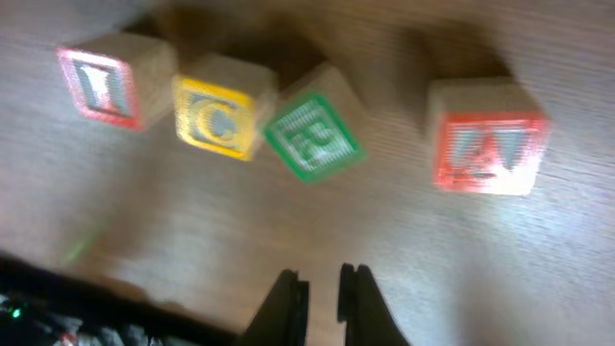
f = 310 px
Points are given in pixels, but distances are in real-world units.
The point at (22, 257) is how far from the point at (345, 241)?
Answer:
33.7 centimeters
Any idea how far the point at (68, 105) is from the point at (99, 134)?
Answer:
2.2 centimeters
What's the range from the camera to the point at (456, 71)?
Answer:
12.0 centimeters
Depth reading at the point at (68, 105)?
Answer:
17.7 centimeters
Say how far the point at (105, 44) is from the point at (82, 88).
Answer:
2.1 centimeters
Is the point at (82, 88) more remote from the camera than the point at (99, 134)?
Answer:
no
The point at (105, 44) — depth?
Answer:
13.0 centimeters
